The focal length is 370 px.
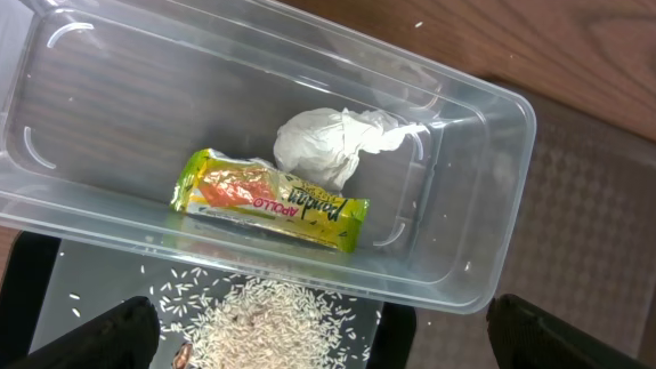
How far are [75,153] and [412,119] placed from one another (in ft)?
0.82

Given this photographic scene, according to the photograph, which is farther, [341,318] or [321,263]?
[341,318]

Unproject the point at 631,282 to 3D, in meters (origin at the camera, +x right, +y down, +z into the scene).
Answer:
(0.311, 0.101, 0.381)

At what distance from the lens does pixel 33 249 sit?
237mm

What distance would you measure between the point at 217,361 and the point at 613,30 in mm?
473

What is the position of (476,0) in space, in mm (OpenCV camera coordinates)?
(131, -162, 328)

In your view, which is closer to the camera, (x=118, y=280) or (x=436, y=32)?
(x=118, y=280)

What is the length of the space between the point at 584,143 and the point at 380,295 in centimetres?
28.9

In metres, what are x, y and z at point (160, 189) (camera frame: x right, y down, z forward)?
(-0.122, 0.003, 0.267)

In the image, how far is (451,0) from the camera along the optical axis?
32.2cm

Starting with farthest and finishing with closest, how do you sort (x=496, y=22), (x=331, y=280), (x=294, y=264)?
(x=496, y=22) > (x=294, y=264) > (x=331, y=280)

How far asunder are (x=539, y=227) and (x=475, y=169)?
149 millimetres

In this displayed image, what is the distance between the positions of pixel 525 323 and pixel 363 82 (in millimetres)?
227

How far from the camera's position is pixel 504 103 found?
221 millimetres

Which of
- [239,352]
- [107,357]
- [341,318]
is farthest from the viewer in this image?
[341,318]

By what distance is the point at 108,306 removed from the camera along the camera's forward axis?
0.26 metres

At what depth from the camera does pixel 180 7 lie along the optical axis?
211 mm

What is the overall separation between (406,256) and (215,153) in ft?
0.57

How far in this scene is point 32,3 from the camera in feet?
0.74

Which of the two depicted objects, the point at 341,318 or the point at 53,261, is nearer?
the point at 53,261

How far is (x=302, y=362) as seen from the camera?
11.74 inches

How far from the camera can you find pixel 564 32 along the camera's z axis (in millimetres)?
352

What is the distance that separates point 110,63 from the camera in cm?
25.4
